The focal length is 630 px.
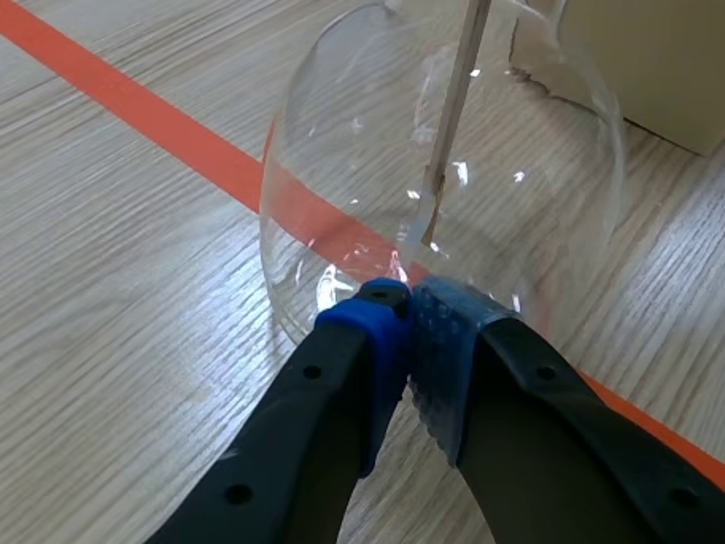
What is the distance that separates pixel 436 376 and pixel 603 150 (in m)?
0.071

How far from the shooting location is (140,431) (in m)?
0.172

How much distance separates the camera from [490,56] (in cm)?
12.1

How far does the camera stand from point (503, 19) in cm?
11.6

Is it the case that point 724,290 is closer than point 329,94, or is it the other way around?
point 329,94

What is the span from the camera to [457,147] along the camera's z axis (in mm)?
134

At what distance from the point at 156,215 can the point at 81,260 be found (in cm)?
3.0

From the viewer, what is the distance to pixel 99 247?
0.210m

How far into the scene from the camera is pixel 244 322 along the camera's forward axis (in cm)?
19.7

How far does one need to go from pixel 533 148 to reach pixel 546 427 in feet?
0.238

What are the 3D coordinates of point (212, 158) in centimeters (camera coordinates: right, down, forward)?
(-5.8, -4.4, 24.0)

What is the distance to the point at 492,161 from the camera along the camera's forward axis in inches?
5.35

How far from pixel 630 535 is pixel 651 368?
0.147m

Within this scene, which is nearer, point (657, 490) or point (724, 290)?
point (657, 490)

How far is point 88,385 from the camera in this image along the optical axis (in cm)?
17.9

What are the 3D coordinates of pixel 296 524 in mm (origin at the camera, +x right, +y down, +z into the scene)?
(-7, 28, 68)

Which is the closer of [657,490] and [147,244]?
[657,490]

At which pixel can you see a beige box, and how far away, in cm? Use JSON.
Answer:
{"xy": [714, 15], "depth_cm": 23.1}
